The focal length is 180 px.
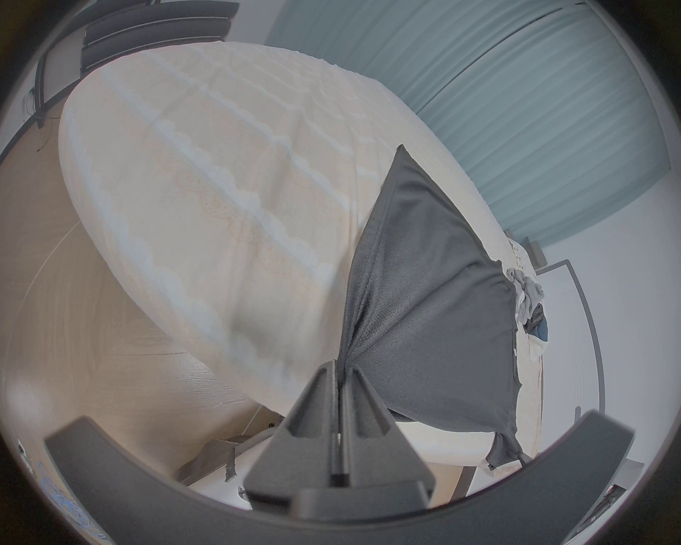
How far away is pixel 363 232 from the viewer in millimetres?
165

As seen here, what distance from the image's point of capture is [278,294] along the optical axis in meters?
0.112

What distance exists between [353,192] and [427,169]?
1.093 feet

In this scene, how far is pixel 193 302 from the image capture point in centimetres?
8.7

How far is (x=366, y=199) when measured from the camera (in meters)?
0.191

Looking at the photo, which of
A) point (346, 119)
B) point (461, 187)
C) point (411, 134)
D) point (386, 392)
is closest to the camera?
point (386, 392)

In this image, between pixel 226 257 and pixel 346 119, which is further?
pixel 346 119

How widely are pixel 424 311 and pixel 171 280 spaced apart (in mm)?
200

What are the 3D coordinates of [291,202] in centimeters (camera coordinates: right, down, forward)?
(-3.8, -5.6, 14.0)

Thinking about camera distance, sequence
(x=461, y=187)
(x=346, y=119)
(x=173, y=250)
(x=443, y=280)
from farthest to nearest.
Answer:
(x=461, y=187) → (x=346, y=119) → (x=443, y=280) → (x=173, y=250)

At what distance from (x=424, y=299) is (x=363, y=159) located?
0.632ft

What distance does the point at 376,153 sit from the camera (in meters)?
0.249

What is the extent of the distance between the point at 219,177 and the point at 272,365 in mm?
134

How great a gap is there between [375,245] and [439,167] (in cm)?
52.0

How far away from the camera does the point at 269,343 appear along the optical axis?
0.336ft

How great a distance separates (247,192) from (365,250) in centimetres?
10.3

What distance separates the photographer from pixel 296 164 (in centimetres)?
15.6

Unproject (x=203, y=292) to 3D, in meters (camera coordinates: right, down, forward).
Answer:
(-0.078, 0.011, 0.091)

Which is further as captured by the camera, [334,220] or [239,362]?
[334,220]

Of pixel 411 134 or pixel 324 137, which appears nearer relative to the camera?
pixel 324 137

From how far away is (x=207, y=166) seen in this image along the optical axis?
10.7 centimetres

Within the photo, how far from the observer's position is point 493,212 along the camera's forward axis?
131.4cm

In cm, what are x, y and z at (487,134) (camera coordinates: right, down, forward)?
(110.1, -102.8, 93.0)
